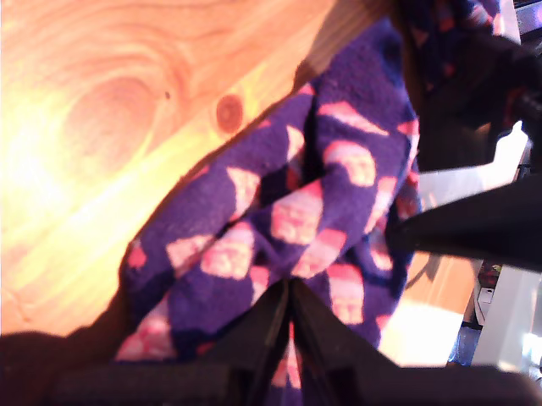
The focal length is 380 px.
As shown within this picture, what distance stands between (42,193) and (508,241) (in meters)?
0.15

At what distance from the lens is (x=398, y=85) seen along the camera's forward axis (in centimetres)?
14.3

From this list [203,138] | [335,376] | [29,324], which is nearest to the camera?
[335,376]

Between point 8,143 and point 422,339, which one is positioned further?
point 422,339

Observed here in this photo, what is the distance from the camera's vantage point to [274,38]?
0.474 feet

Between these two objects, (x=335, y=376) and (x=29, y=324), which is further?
(x=29, y=324)

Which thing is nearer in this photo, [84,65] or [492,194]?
[84,65]

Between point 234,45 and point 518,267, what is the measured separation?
0.429 ft

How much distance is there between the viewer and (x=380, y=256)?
0.15 m

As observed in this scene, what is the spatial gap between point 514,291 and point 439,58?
0.25 metres

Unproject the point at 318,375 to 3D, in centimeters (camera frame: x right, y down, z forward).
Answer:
(0.8, 3.6, 8.3)

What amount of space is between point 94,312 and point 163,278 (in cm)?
1.9

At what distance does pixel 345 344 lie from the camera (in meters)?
0.09

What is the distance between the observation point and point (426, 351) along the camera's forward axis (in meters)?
0.24

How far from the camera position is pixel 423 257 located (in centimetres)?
23.4

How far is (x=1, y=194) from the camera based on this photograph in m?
0.09

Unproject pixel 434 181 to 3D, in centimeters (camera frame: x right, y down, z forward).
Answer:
(9.7, -1.8, 24.2)

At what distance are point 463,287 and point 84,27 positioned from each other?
0.907 ft

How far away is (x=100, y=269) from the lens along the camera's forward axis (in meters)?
0.10

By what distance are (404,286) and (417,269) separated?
0.08 metres

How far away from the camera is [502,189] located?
132mm

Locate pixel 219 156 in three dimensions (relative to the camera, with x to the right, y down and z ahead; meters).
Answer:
(-0.019, -0.017, 0.120)

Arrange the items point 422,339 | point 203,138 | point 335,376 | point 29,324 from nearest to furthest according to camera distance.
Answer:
1. point 335,376
2. point 29,324
3. point 203,138
4. point 422,339
